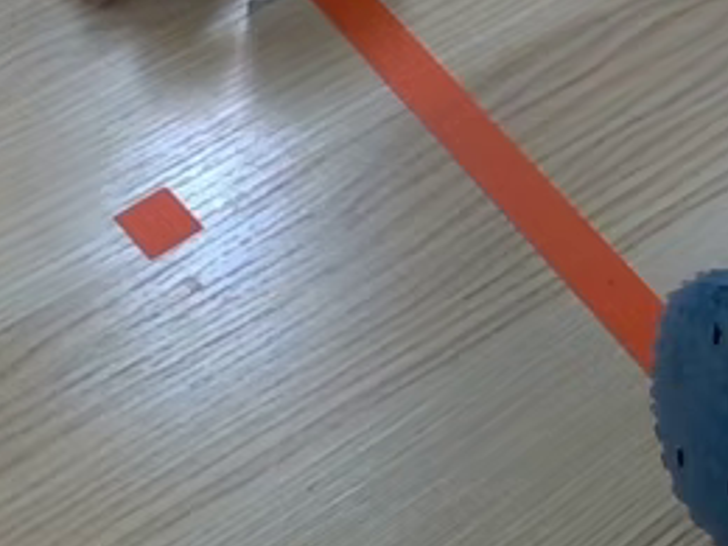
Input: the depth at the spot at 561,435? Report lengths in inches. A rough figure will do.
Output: 13
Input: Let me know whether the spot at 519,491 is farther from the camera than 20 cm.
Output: Yes.
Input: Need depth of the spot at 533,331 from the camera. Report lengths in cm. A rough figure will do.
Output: 33
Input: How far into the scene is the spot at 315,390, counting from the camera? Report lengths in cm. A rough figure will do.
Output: 32
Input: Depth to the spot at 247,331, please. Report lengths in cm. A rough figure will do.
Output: 32
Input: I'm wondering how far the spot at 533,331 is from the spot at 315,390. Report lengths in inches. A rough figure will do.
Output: 3
